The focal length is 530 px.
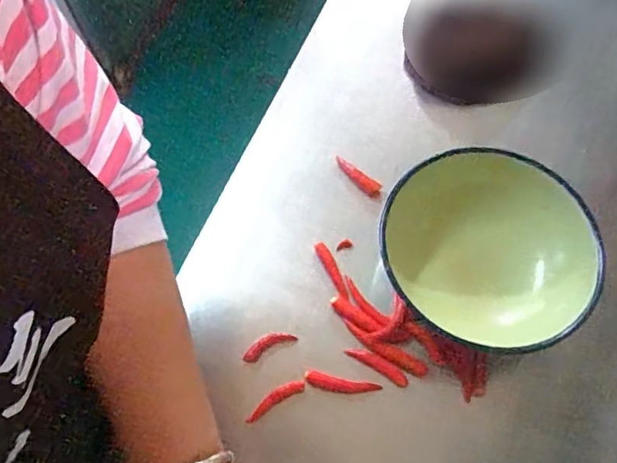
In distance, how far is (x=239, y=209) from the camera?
0.536 meters

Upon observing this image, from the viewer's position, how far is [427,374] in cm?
45.0

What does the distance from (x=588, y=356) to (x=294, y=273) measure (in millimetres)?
274

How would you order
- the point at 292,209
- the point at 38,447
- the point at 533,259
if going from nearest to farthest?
the point at 38,447 → the point at 533,259 → the point at 292,209

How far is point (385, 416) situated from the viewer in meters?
0.443

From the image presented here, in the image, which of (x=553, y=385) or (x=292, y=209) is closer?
(x=553, y=385)

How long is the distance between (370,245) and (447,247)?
8.3 cm

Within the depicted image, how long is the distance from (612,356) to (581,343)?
0.028m

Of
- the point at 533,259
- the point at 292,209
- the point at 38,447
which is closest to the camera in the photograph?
the point at 38,447

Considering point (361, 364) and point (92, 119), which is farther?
point (361, 364)

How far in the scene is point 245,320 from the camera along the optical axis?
0.482 meters

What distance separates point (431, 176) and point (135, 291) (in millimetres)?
261

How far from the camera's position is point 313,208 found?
1.744 ft

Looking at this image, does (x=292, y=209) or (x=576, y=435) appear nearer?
(x=576, y=435)

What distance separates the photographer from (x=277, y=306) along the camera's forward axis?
1.594 feet

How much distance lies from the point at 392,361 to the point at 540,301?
0.134 m

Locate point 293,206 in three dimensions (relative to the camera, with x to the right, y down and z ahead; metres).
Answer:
(-0.015, -0.025, 0.535)

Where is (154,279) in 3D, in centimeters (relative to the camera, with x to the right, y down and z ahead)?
(-9.5, 3.0, 32.8)

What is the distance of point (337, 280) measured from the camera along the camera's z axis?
0.489m

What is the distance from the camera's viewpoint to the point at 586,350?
1.485 feet

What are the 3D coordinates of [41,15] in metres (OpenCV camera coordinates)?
(-0.118, -0.095, 0.244)

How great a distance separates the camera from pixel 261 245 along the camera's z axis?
515 millimetres

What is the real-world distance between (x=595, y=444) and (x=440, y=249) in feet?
0.686
